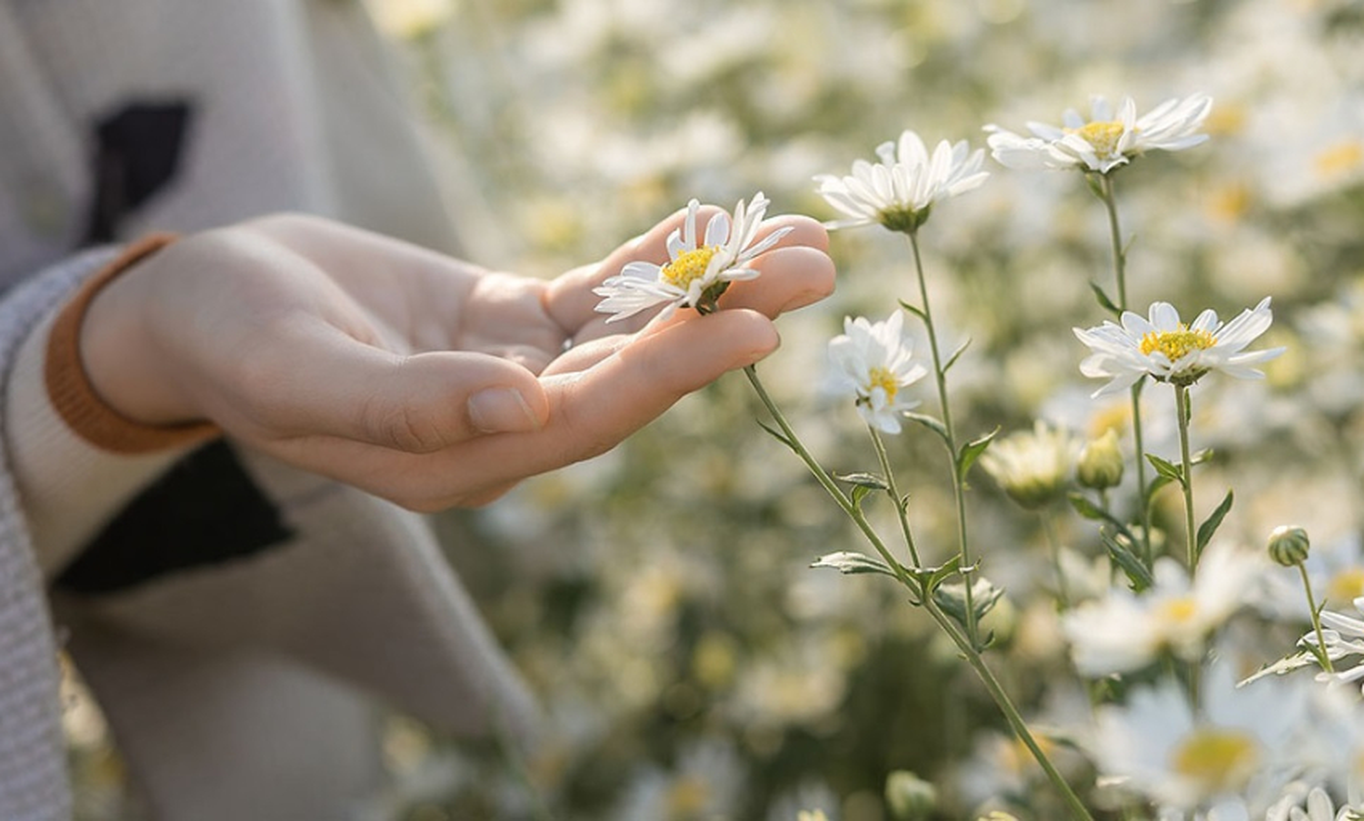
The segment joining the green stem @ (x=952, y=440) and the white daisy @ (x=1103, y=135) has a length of 0.082 metres.
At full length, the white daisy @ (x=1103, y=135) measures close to 0.050 metres.
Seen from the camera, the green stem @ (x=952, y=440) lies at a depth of 0.512 metres.
